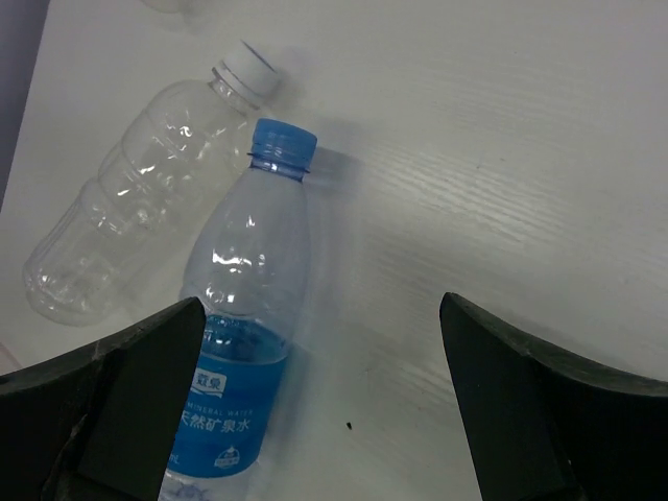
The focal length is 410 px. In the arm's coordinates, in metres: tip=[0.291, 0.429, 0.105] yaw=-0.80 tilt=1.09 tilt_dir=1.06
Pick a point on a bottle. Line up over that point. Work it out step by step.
Bottle: pixel (172, 164)
Spot straight below the gripper: (397, 306)
Offset right in the image: about -0.132 m
Offset up in the image: about 0.091 m
Image right, in the arm's axes = (cos(yaw), sin(yaw)) = (cos(-0.80), sin(-0.80)) = (0.697, -0.717)
Image up, in the arm's axes = (-sin(yaw), cos(yaw)) = (0.717, 0.697)
Move = offset right * image right + offset up * image up = -0.132 * (0.697, -0.717) + 0.091 * (0.717, 0.697) = (-0.027, 0.158) m
Goal = tip + move = (0.291, 0.429) + (-0.027, 0.158) = (0.264, 0.587) m
Distance to move = sqrt((-0.027)^2 + 0.158^2) = 0.160 m
Already lined up (within 0.02 m)? 0.160 >= 0.02, so no
